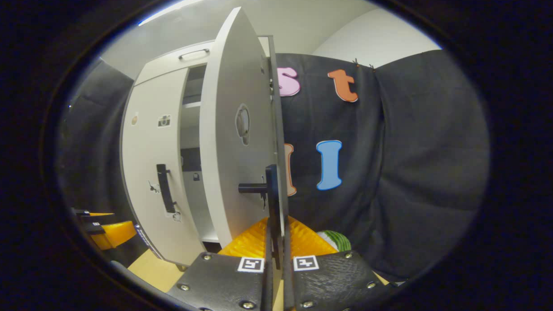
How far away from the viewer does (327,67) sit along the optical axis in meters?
0.673

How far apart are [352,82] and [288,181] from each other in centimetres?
75.6

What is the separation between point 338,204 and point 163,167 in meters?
0.789

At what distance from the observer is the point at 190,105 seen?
310 mm

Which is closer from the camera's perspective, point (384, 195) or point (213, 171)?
point (213, 171)

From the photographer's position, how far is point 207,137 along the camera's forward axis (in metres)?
0.092

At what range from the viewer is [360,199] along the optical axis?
69.7 centimetres

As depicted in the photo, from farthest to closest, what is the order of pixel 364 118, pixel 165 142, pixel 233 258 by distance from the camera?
1. pixel 364 118
2. pixel 165 142
3. pixel 233 258

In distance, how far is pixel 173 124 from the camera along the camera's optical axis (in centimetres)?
28.2

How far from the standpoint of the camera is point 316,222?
702mm

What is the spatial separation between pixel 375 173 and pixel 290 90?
0.695 meters

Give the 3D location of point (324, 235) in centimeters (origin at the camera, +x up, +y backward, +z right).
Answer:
(-42.8, -55.3, 22.5)

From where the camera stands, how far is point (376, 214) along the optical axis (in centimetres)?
68.5

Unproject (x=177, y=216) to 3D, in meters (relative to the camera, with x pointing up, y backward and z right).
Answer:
(-0.187, -0.288, -0.270)

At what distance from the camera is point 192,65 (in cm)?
27.7

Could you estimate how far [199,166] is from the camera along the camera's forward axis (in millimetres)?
545

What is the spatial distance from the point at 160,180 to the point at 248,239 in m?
0.295

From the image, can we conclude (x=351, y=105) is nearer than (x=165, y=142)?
No

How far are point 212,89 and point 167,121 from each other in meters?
0.297

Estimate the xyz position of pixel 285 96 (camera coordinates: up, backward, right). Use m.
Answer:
(0.331, -0.658, 0.044)

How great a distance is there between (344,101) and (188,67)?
2.427 ft

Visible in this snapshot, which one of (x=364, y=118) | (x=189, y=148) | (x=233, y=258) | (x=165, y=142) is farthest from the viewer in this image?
(x=364, y=118)

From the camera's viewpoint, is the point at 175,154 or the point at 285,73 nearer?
the point at 175,154
